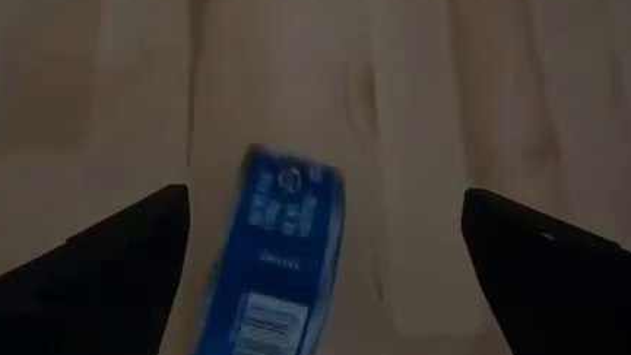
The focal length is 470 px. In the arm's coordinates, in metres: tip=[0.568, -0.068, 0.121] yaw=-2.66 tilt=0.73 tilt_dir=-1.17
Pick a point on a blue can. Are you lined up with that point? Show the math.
Blue can: at (269, 287)
Spot straight below the gripper: (298, 263)
Offset right in the picture ≈ -0.013 m
Offset up in the picture ≈ -0.015 m
Picture right, in the arm's axes = (cos(yaw), sin(yaw)) = (cos(-2.66), sin(-2.66)) = (-0.886, -0.463)
Picture up, in the arm's axes = (-sin(yaw), cos(yaw)) = (0.463, -0.886)
Move = offset right × picture right + offset up × picture up = -0.013 × (-0.886, -0.463) + (-0.015) × (0.463, -0.886) = (0.005, 0.019) m
Goal = tip + move = (0.568, -0.068) + (0.005, 0.019) = (0.573, -0.049) m
Distance to move = √(0.005² + 0.019²) = 0.01965 m
Lined up (within 0.02 m)? 0.01965 < 0.02, so yes
